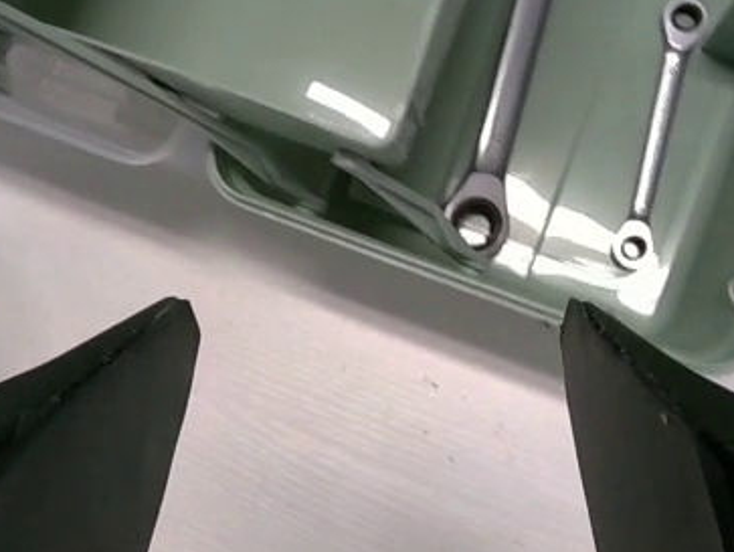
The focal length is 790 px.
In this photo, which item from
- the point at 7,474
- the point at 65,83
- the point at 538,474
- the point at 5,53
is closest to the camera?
the point at 7,474

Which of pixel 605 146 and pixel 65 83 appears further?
pixel 65 83

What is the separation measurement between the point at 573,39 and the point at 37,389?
35.0cm

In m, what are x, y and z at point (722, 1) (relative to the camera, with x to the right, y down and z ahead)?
(0.179, -0.138, 0.380)

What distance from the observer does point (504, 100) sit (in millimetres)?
381

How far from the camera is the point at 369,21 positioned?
27.7 cm

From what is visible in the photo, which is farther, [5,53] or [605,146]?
[605,146]

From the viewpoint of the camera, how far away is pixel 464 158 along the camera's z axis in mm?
383

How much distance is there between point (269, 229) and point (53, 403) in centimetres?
31.5

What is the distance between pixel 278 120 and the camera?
0.253 meters

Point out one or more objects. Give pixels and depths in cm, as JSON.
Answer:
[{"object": "short wrench", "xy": [662, 130], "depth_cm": 37.6}, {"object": "long wrench", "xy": [524, 41], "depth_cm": 38.2}]

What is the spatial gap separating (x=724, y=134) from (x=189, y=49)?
0.833 ft

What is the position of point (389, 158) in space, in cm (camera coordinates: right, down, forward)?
(0.7, -3.8, 25.4)

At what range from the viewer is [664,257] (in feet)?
1.229

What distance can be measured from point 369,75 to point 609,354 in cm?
17.9

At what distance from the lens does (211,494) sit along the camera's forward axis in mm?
398

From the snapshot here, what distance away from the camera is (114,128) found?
16.78 inches

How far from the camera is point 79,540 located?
4.09 inches
